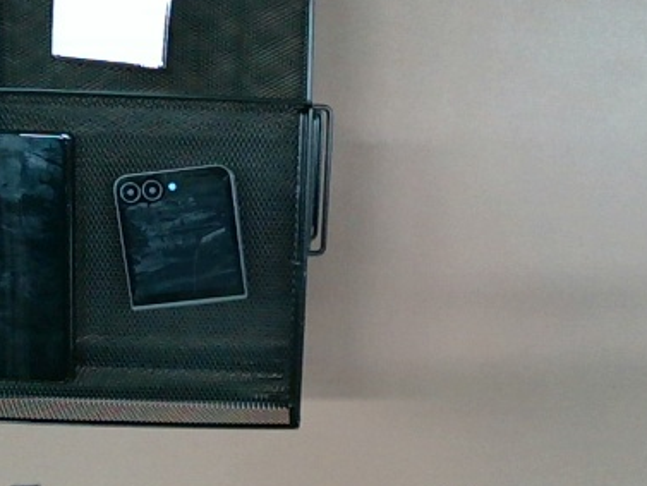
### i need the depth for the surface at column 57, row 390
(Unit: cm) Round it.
44 cm

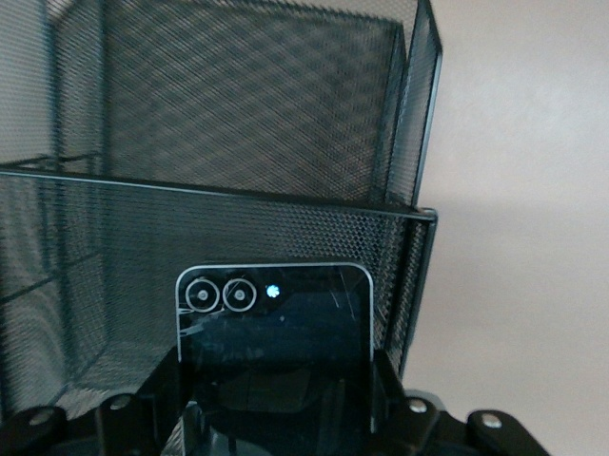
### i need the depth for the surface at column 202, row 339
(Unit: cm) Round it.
14 cm

